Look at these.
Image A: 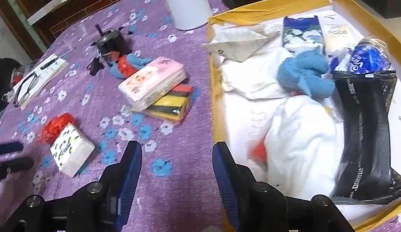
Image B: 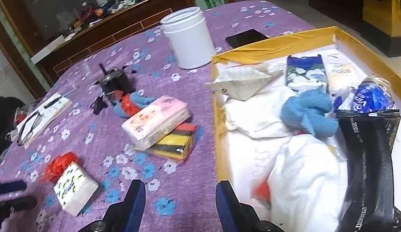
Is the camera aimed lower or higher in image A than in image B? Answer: lower
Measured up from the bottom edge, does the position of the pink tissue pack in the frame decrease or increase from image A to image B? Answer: decrease
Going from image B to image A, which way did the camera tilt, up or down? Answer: down
